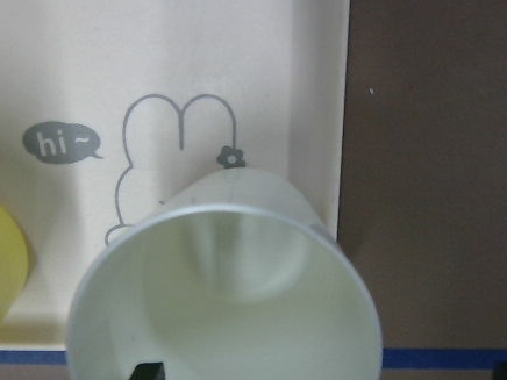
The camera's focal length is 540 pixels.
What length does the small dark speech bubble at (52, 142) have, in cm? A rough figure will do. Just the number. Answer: 3
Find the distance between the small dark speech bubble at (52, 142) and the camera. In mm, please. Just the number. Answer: 201
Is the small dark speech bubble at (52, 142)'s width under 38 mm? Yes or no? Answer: Yes.
